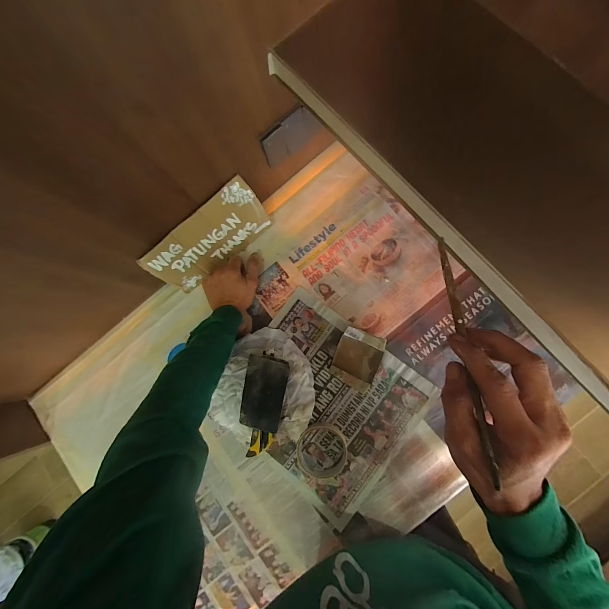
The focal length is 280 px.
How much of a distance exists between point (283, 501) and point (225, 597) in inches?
7.58

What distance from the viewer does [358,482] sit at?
0.486m

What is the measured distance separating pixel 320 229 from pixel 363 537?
1.801ft

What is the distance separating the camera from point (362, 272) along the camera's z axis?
0.527 metres

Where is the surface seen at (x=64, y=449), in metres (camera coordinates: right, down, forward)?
(-0.482, 0.292, 0.564)

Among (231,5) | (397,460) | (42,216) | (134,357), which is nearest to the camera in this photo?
(231,5)

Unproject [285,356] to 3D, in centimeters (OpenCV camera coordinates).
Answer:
(-3.5, 9.4, 50.8)

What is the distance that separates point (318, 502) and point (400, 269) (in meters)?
0.441

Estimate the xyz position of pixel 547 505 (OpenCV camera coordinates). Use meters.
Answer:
(0.196, 0.162, 0.226)

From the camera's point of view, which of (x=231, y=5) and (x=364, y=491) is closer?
(x=231, y=5)

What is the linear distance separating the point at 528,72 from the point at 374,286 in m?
0.340

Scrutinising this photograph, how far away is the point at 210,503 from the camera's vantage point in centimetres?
51.4

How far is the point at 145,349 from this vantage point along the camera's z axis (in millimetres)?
564

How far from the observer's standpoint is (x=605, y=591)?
220mm

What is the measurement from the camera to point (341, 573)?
321mm

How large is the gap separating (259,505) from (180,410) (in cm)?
30.8

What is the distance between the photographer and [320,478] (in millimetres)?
496

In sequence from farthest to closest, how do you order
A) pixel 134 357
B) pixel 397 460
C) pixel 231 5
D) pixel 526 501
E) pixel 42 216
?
pixel 134 357 → pixel 397 460 → pixel 42 216 → pixel 231 5 → pixel 526 501

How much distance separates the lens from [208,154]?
1.322 ft

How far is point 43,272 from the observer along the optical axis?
0.538 metres

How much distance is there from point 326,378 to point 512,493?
320 millimetres

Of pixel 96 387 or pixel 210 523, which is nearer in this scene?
pixel 210 523

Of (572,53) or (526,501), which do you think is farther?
(572,53)
